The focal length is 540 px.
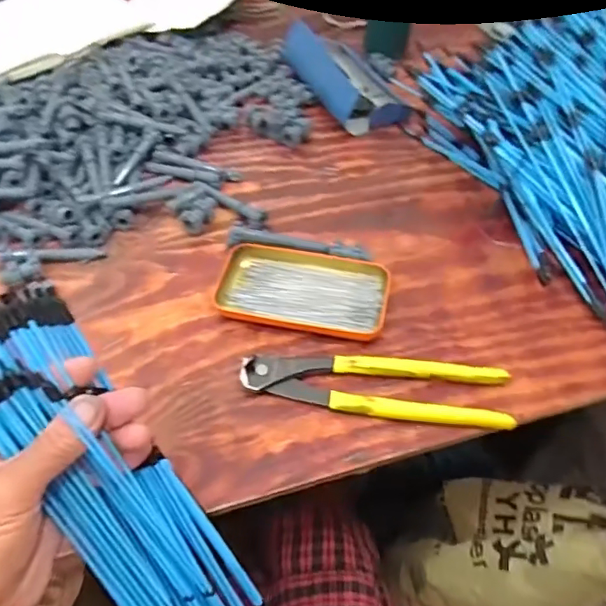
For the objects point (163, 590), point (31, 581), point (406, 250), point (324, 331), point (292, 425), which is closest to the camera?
point (31, 581)

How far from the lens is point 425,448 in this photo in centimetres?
40.2

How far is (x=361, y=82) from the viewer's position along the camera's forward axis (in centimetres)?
68.1

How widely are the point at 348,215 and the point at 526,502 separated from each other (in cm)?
51.6

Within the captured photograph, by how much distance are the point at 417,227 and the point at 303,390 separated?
210mm

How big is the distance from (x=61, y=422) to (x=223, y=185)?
341mm

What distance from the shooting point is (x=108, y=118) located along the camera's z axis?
1.951 ft

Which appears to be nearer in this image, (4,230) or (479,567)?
(4,230)

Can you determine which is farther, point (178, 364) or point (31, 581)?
point (178, 364)

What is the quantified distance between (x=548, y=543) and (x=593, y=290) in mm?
305

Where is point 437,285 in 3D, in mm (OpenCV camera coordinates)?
(121, -16, 486)

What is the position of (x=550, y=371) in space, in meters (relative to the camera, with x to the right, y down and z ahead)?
(0.196, 0.055, 0.428)

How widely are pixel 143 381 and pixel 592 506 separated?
0.63m

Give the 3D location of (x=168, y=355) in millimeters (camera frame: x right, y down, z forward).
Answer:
(-112, 44, 451)

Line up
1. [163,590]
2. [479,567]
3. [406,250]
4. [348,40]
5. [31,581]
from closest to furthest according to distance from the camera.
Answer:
[31,581]
[163,590]
[406,250]
[479,567]
[348,40]

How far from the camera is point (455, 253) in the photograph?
0.51 metres

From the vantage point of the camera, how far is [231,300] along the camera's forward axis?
47.1cm

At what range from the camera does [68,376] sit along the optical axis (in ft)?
0.97

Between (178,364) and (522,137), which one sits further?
(522,137)

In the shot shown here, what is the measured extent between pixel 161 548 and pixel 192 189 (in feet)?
1.11

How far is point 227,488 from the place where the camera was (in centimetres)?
38.4

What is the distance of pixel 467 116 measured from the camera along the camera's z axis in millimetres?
526

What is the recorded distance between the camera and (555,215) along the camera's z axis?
477 mm
